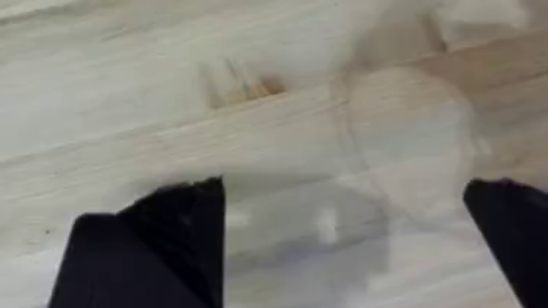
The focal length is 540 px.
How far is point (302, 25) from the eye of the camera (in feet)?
1.739

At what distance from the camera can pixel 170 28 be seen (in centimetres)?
51.7

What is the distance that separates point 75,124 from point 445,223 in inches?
14.30

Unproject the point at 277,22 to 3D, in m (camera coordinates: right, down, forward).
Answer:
(0.003, -0.128, 0.528)

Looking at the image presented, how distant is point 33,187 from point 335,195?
0.938ft

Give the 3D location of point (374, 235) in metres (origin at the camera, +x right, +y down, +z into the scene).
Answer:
(0.094, 0.076, 0.516)

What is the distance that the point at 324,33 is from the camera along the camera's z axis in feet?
1.743

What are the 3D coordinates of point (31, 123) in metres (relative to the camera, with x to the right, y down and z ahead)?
(-0.232, -0.030, 0.494)

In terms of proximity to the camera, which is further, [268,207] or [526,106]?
[526,106]

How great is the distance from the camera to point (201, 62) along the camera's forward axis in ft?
1.694

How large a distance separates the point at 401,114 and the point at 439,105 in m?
0.038

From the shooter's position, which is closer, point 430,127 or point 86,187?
point 86,187

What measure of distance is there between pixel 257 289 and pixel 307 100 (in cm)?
18.5

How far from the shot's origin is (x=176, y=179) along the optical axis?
50.3 centimetres

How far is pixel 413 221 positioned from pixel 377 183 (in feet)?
0.159

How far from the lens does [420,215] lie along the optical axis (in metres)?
0.522

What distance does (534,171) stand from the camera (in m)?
0.537

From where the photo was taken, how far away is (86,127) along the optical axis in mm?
499

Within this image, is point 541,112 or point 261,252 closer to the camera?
point 261,252

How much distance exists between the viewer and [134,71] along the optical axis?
509mm

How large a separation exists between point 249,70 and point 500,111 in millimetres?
245
